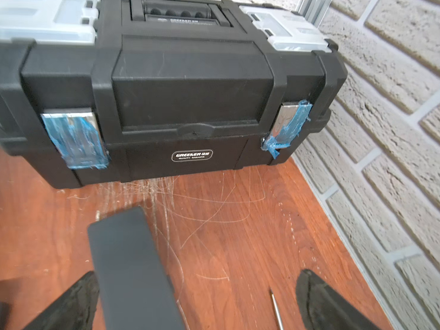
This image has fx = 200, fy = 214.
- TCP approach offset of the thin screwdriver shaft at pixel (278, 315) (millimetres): 81
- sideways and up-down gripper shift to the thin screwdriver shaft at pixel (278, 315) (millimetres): right 94 and down 169
